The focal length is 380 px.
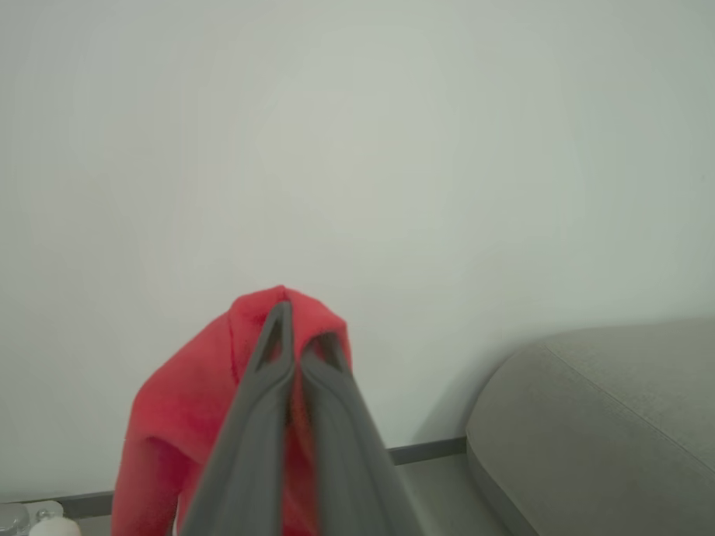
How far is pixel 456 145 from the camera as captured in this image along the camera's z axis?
490mm

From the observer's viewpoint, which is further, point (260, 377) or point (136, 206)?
point (136, 206)

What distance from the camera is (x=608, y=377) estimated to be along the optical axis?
1.747ft

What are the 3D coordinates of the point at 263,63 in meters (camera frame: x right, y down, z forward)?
(-0.092, -0.202, 0.361)

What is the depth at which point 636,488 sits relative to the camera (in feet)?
1.51

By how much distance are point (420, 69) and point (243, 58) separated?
19.4 centimetres

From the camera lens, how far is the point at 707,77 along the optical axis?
0.60 meters

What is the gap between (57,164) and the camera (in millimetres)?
320

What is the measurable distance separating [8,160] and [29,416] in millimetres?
313

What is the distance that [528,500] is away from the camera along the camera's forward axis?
577 millimetres

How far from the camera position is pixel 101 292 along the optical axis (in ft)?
1.27

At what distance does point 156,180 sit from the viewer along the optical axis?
365 millimetres

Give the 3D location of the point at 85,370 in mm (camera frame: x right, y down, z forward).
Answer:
(-326, 125, 416)

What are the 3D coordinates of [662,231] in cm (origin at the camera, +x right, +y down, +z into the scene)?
(52.5, -6.3, 72.4)

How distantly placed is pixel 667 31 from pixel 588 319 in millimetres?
464

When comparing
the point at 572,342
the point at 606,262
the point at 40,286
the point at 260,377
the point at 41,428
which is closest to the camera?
the point at 260,377

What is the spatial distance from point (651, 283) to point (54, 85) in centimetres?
96.9

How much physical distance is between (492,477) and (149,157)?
0.67 m

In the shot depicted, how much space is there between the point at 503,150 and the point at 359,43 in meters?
0.24

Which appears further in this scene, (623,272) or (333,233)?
(623,272)

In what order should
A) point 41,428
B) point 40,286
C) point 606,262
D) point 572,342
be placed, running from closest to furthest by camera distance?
point 40,286 < point 41,428 < point 572,342 < point 606,262

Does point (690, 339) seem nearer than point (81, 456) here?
No

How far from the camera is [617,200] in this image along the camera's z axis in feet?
2.11
